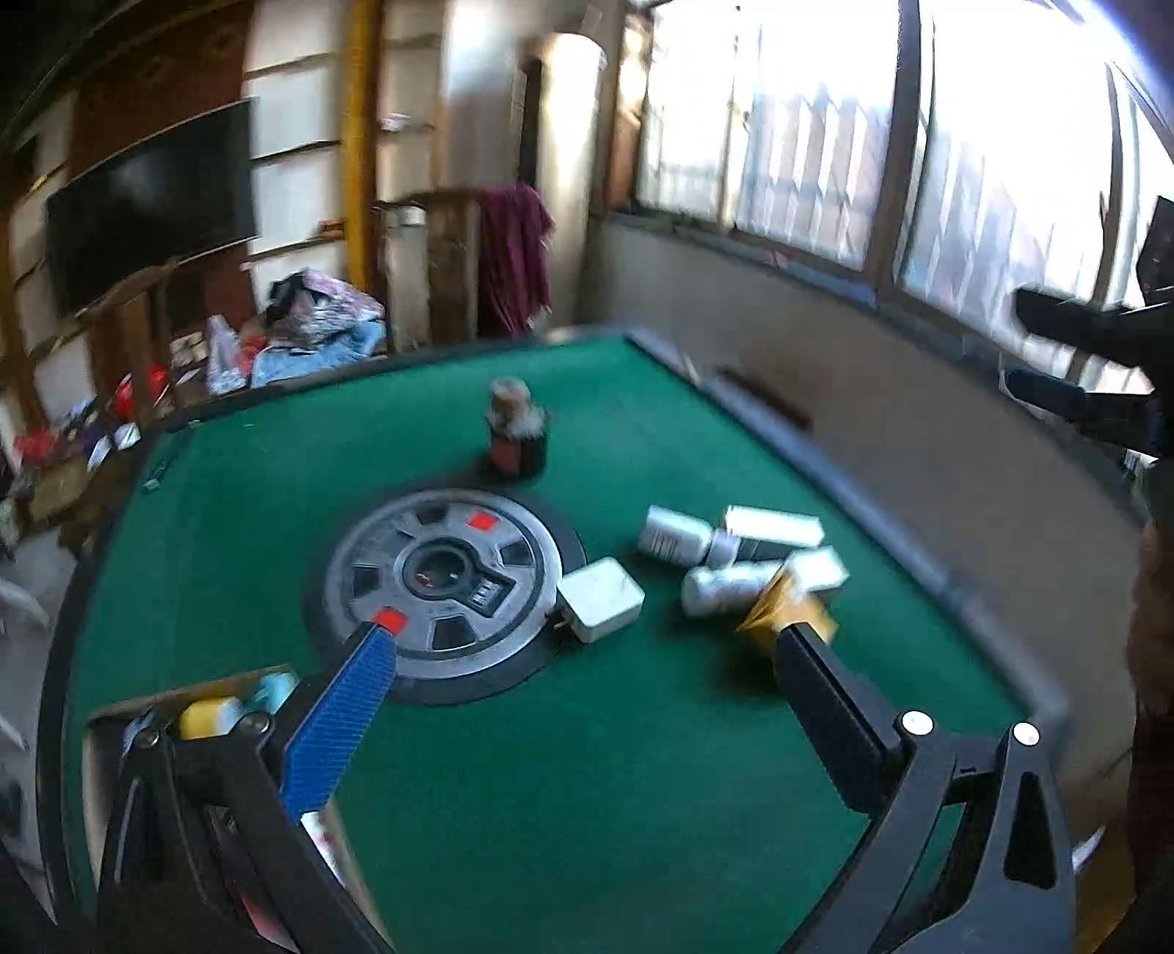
Using depth, how far is the small white bottle at (735,588) from the white block at (601,597)? Roughly is fine.
Answer:
Roughly 10 centimetres
Looking at this photo, what's the depth of the white block at (601,597)? Roughly is fine.
Answer:
Roughly 30 centimetres
Quick check: width of the white block at (601,597)? Roughly is fine.
Answer:
Roughly 5 centimetres
Find the depth of the small white bottle at (735,588). Roughly is fine.
Answer:
Roughly 31 centimetres
